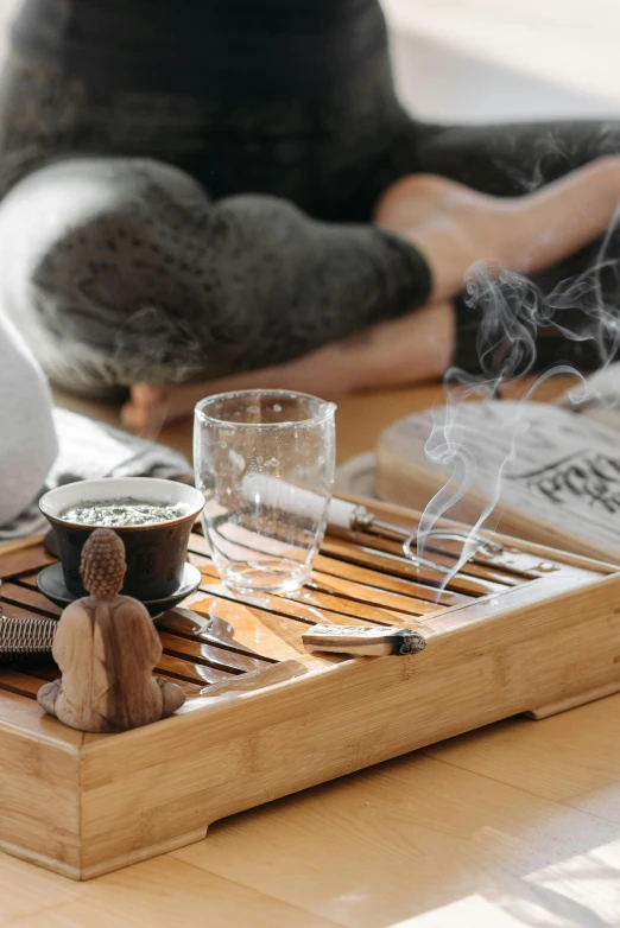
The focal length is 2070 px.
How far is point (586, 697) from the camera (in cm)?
124.4
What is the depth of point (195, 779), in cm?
105.8
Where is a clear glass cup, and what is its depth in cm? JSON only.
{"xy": [265, 483], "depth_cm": 122.2}
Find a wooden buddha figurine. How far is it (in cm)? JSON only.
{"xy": [108, 652], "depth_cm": 103.2}
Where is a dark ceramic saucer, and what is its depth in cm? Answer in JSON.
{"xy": [153, 605], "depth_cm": 113.9}
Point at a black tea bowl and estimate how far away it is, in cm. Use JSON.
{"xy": [138, 540], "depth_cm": 112.8}
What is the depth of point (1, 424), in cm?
135.3
